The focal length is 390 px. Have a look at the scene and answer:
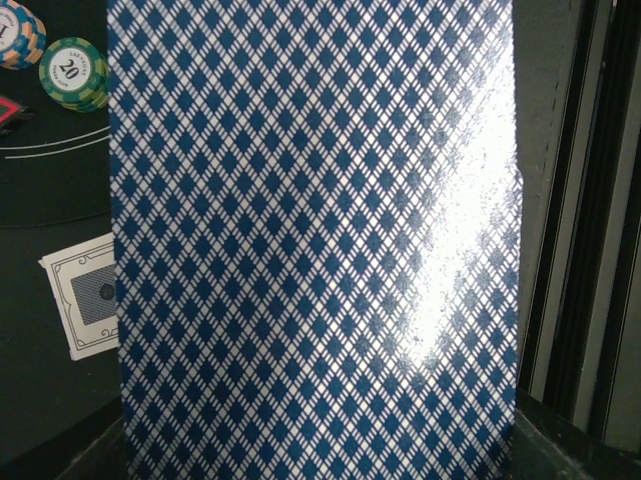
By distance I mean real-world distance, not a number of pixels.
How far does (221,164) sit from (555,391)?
0.848ft

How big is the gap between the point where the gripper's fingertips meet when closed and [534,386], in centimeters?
20.4

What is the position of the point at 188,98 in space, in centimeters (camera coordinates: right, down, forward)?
(-2.1, -2.3, 6.3)

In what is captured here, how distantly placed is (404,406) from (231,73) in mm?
61

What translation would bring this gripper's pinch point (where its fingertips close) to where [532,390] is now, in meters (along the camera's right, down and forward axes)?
(0.131, 0.059, 0.146)

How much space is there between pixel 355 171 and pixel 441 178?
0.046 ft

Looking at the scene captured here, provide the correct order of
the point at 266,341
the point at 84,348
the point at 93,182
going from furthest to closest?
the point at 93,182
the point at 84,348
the point at 266,341

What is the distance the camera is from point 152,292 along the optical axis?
0.063 metres

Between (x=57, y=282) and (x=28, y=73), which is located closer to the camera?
(x=57, y=282)

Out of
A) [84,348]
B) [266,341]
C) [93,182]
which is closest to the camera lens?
[266,341]

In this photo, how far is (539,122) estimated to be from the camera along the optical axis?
231mm

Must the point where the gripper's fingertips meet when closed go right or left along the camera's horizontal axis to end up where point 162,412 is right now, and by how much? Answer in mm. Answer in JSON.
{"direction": "left", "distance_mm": 26}

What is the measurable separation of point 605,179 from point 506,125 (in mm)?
217

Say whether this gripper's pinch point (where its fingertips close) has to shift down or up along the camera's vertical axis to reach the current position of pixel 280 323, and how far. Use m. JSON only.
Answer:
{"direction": "up", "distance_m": 0.020}

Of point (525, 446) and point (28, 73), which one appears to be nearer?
point (525, 446)

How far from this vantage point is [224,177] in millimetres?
63

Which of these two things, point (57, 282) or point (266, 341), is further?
point (57, 282)

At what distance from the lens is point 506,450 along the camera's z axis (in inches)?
2.61

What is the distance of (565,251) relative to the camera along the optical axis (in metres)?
0.239

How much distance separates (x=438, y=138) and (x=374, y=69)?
1.5 centimetres

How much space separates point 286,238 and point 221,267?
11 mm

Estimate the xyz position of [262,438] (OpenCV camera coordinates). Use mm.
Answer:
(-9, 32, 63)

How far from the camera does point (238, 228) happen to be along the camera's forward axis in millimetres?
63

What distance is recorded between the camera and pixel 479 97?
6.5 centimetres

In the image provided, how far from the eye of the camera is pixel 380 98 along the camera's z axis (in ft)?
0.209

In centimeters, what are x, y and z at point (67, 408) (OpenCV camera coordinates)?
(-16.1, 10.5, 24.6)

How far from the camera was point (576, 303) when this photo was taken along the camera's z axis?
235 mm
